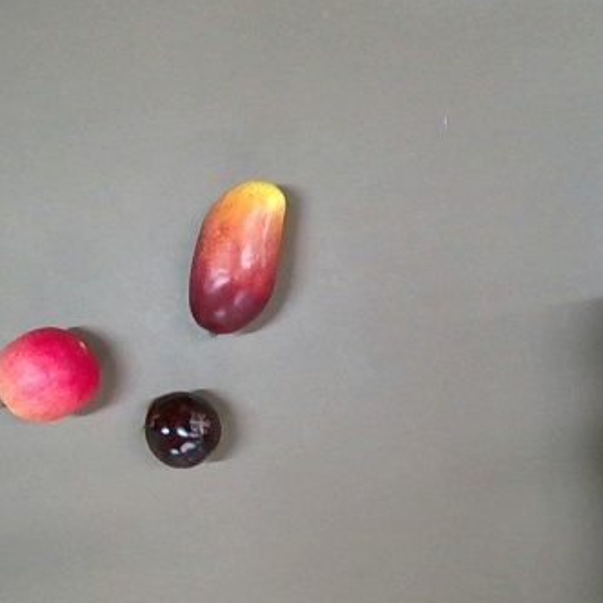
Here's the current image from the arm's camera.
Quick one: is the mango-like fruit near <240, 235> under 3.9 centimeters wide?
no
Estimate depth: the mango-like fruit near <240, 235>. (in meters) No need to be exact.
The mango-like fruit near <240, 235> sits about 0.52 meters away.
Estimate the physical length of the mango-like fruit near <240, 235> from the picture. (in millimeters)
Maybe 117 millimeters.
